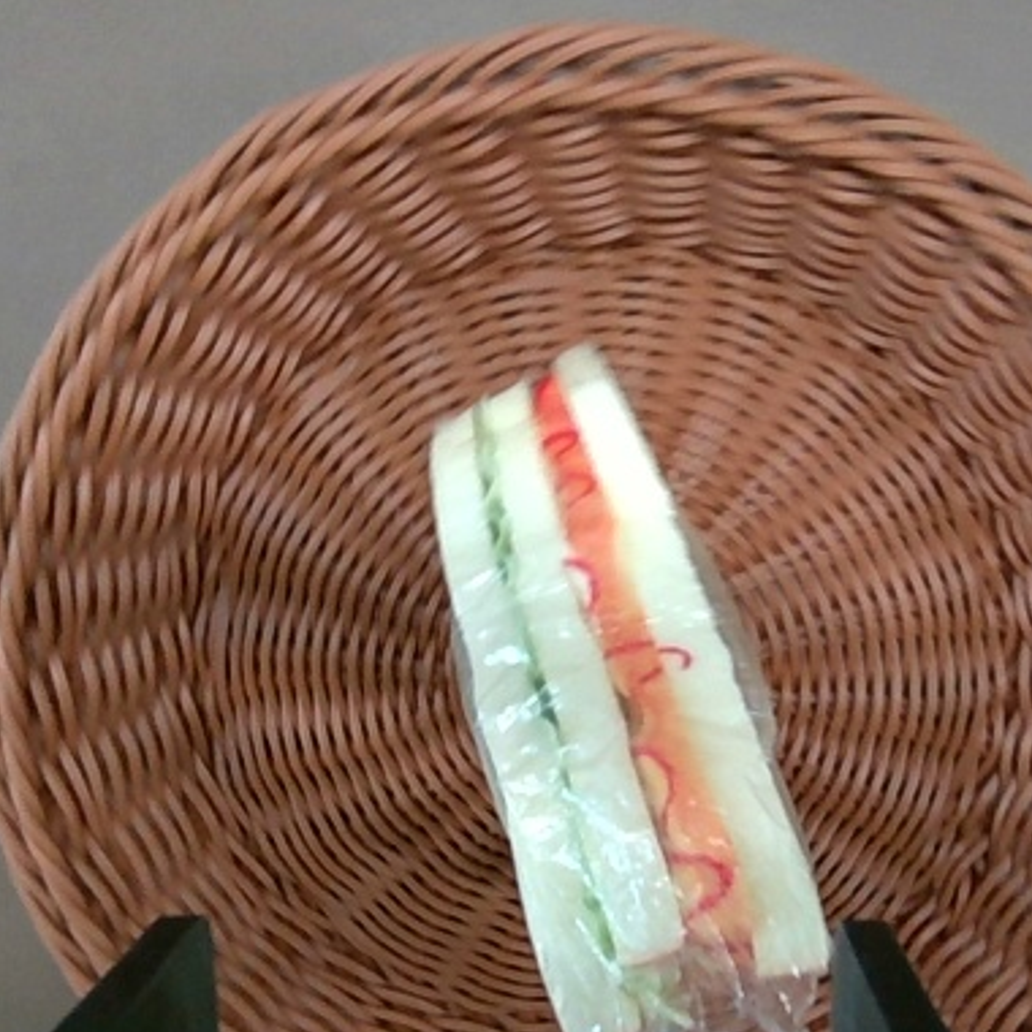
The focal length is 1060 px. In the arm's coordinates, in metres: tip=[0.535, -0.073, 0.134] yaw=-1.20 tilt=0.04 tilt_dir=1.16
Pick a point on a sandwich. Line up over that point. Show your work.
Sandwich: pixel (620, 718)
Where the gripper would land: (542, 886)
Gap right in the image: about 0.013 m
Gap up in the image: about 0.026 m
Image right, in the arm's axes = (cos(yaw), sin(yaw)) = (cos(-1.20), sin(-1.20)) = (0.362, -0.932)
Image up, in the arm's axes = (-sin(yaw), cos(yaw)) = (0.932, 0.362)
Move = gap right * image right + gap up * image up = 0.013 * (0.362, -0.932) + 0.026 * (0.932, 0.362) = (0.029, -0.003) m
Target = tip + move = (0.535, -0.073) + (0.029, -0.003) = (0.564, -0.076) m
Distance to move = sqrt(0.029^2 + (-0.003)^2) = 0.029 m
Lined up before moving (within 0.02 m)? 0.029 >= 0.02, so no
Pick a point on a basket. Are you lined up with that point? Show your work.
Basket: pixel (221, 476)
Where the gripper would land: (542, 886)
Gap right in the image: about -0.092 m
Gap up in the image: about 0.069 m
Image right, in the arm's axes = (cos(yaw), sin(yaw)) = (cos(-1.20), sin(-1.20)) = (0.362, -0.932)
Image up, in the arm's axes = (-sin(yaw), cos(yaw)) = (0.932, 0.362)
Move = gap right * image right + gap up * image up = -0.092 * (0.362, -0.932) + 0.069 * (0.932, 0.362) = (0.031, 0.111) m
Target = tip + move = (0.535, -0.073) + (0.031, 0.111) = (0.566, 0.038) m
Distance to move = sqrt(0.031^2 + 0.111^2) = 0.115 m
Lined up (within 0.02 m)? 0.115 >= 0.02, so no
